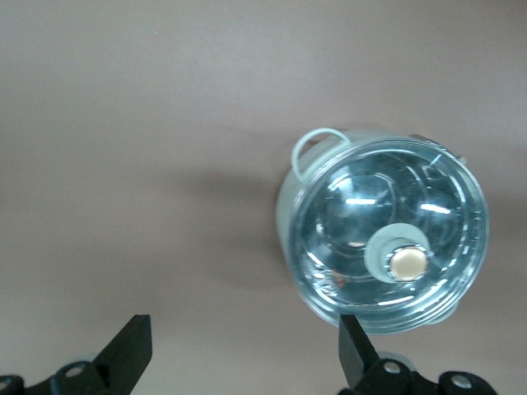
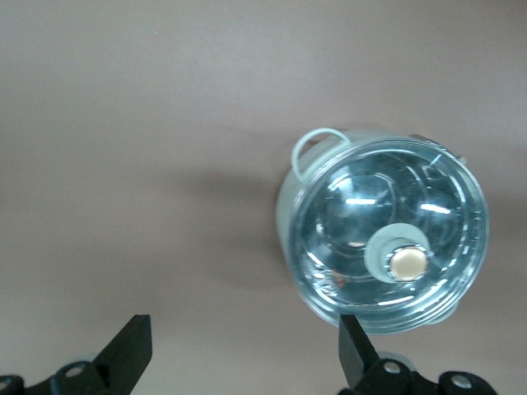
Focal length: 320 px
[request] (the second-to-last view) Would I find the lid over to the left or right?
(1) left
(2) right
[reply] (2)
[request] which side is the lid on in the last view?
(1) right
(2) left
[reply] (1)
